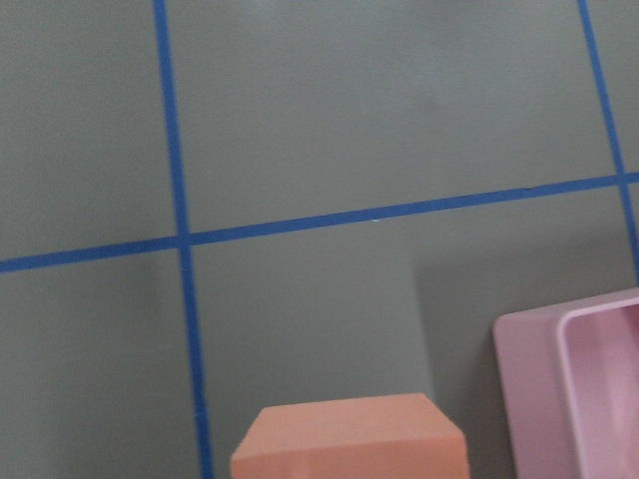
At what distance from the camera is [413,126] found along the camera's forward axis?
41.0 centimetres

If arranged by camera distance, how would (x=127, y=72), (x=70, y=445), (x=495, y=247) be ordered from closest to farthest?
(x=70, y=445) < (x=127, y=72) < (x=495, y=247)

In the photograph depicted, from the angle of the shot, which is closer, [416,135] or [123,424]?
[123,424]

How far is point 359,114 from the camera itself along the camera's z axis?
1.325ft

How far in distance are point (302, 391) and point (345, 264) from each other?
10.9 centimetres

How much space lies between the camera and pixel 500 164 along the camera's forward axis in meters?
0.419

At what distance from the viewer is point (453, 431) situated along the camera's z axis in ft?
0.434

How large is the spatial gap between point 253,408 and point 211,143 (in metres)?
0.217

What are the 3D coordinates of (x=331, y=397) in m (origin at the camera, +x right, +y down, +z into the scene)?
(0.010, 0.127, 0.376)

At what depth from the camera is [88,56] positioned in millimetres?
375

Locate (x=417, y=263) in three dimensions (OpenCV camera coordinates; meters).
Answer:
(0.084, 0.019, 0.398)

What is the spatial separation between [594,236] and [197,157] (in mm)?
361

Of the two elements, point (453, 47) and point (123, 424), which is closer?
point (123, 424)

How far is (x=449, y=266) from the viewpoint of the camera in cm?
40.1

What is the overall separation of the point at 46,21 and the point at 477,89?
1.218ft

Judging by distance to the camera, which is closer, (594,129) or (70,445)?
(70,445)

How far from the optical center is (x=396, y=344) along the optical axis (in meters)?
0.388

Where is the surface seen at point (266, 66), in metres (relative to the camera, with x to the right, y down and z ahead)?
(-0.046, -0.150, 0.396)

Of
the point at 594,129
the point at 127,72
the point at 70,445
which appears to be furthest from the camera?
the point at 594,129

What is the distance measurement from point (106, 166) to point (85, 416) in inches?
7.61

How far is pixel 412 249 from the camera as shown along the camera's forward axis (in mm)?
398

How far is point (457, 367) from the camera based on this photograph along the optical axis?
0.392 metres

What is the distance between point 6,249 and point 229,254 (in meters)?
0.167
